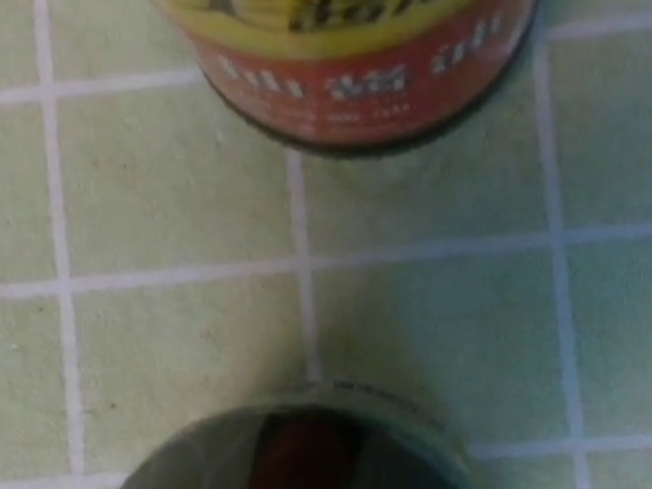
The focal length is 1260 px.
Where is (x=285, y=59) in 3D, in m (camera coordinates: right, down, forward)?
(-0.005, -0.022, 0.149)

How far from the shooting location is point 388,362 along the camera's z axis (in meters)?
0.239

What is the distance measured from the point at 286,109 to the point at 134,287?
0.234 ft

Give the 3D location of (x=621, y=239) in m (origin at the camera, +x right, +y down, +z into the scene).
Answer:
(0.055, -0.001, 0.238)

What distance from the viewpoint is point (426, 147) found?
243 millimetres

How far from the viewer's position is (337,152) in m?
0.233

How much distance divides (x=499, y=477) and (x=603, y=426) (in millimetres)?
21

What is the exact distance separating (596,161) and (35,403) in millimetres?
117

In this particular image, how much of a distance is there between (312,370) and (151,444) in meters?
0.034

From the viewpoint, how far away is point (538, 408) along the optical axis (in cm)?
23.6

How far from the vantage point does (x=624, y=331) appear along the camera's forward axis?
0.775ft

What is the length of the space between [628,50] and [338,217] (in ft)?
0.204

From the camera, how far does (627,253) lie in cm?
23.8

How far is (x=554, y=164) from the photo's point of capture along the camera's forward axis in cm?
24.1

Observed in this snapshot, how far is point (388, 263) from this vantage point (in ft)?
0.792

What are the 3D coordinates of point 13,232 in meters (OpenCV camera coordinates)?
(-0.062, -0.002, 0.248)

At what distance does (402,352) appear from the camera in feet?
0.786

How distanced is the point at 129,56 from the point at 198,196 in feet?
0.103
